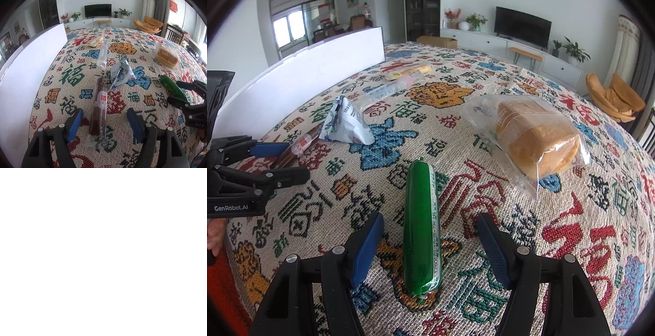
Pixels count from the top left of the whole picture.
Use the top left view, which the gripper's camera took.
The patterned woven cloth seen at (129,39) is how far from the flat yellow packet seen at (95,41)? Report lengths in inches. 6.3 in
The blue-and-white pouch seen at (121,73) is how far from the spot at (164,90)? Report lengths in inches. 4.2 in
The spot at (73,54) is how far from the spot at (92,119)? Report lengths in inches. 8.0 in
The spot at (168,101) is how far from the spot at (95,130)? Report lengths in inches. 5.8 in
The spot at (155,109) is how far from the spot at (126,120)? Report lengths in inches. 2.3 in
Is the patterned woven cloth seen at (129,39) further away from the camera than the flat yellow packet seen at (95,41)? Yes
